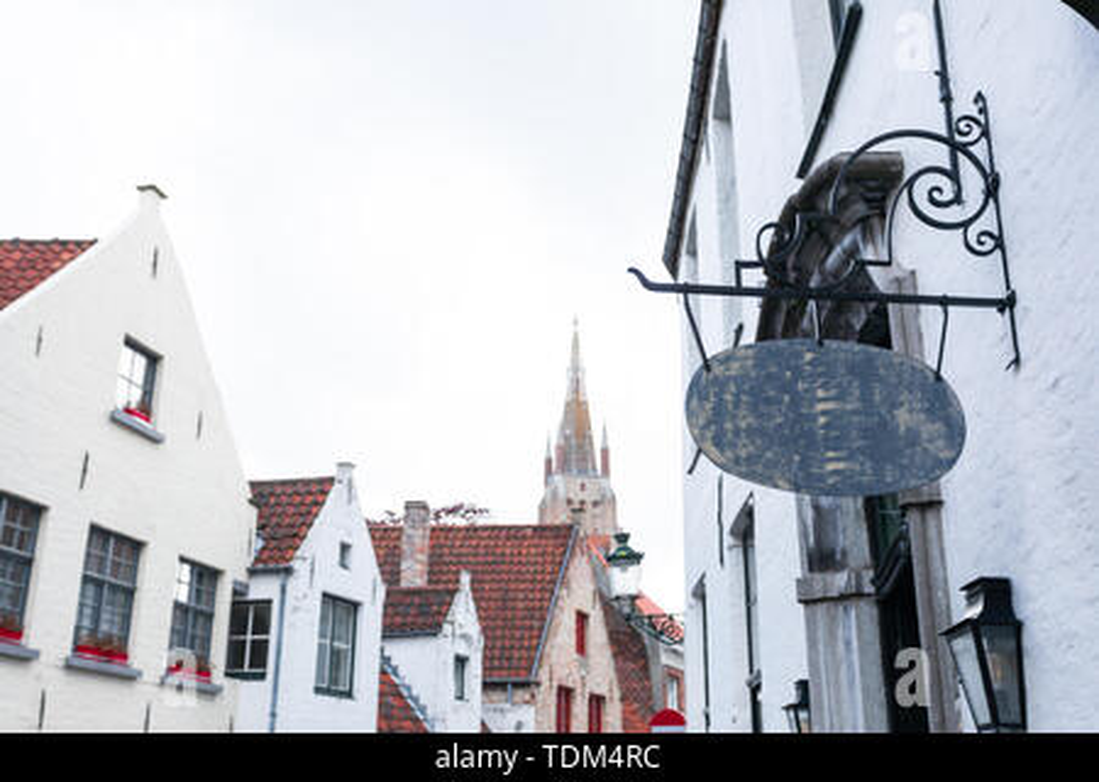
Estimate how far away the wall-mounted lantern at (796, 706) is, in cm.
570.3
